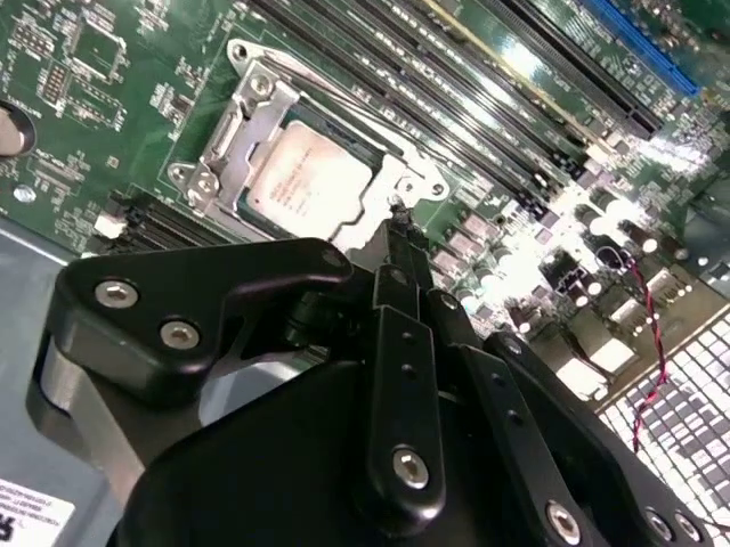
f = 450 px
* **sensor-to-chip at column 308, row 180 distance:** 18 cm.
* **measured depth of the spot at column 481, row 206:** 20 cm.
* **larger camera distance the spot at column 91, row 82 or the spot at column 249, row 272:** The spot at column 91, row 82.
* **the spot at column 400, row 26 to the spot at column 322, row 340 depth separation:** 5 cm.
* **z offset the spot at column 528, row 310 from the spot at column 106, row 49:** 5 cm.
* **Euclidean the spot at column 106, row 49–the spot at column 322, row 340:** 14 cm.
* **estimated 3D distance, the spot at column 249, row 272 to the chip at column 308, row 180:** 10 cm.
